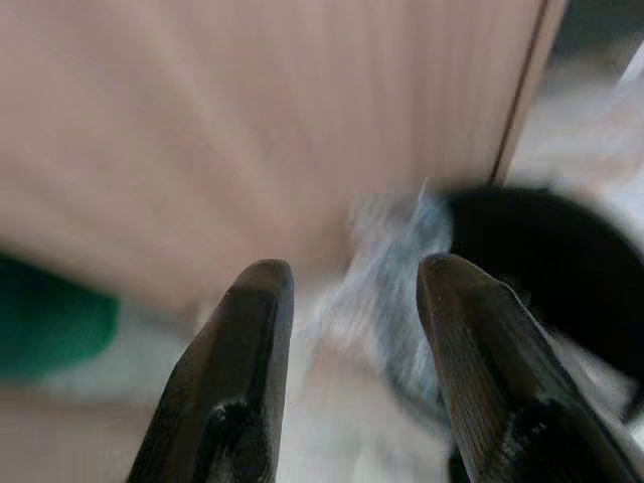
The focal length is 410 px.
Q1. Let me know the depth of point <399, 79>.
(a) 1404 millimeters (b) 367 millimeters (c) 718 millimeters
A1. (b)

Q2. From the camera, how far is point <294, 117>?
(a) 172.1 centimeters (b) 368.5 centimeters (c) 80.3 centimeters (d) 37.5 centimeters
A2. (d)

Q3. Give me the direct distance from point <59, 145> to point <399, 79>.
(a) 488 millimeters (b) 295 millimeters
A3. (b)

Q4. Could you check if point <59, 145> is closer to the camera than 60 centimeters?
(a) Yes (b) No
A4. (a)

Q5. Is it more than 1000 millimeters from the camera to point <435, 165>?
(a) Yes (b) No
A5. (b)

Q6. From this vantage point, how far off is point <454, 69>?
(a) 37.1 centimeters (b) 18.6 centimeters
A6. (a)

